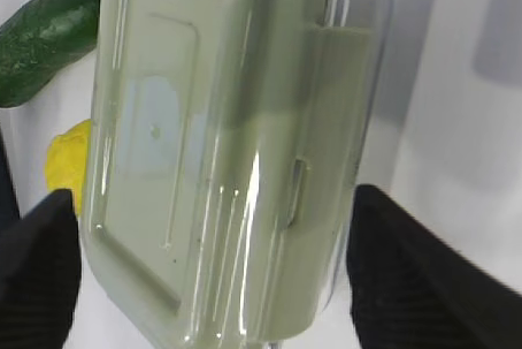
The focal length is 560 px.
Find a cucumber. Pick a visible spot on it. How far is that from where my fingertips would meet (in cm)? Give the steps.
Where the fingertips would meet: at (209, 225), depth: about 12.1 cm
Cucumber: at (50, 32), depth: about 29.4 cm
Forward = object depth - fingertip depth = 29.4 - 12.1 = 17.3 cm
Right of the fingertips: about -8.5 cm
Down from the fingertips: about -6.4 cm
Straight-line distance = sqrt(forward^2 + right^2 + down^2) = sqrt(17.3^2 + (-8.5)^2 + (-6.4)^2) = 20.3 cm
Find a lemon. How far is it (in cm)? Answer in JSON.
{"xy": [63, 168], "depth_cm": 26.1}
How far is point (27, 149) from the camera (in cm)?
41.4
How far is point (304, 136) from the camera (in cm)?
13.4
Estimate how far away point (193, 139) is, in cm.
15.4
